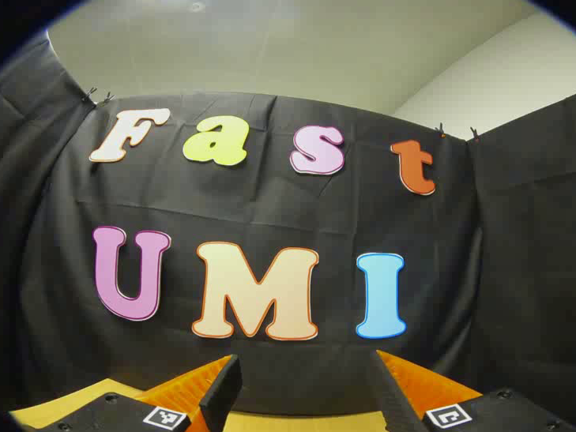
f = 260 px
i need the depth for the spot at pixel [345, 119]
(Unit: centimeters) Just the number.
85.3

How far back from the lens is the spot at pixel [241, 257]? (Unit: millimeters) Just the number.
647

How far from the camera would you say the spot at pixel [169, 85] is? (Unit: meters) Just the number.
2.122

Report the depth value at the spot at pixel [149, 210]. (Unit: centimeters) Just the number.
67.4

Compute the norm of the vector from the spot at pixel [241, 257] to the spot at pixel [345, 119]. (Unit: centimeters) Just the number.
65.5

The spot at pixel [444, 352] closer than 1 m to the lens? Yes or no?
Yes.

